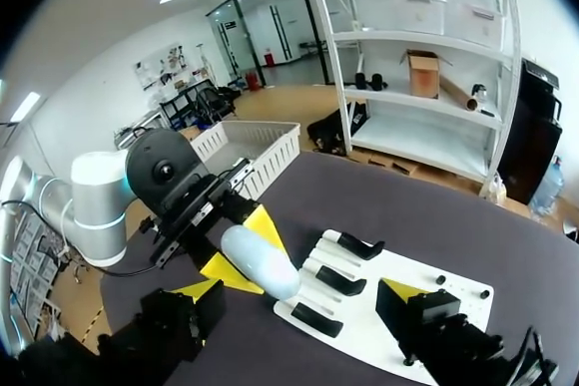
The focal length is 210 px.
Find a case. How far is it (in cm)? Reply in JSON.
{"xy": [260, 261], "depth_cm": 11.1}
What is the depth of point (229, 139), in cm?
66.7
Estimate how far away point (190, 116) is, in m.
3.178
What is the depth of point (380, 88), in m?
1.163
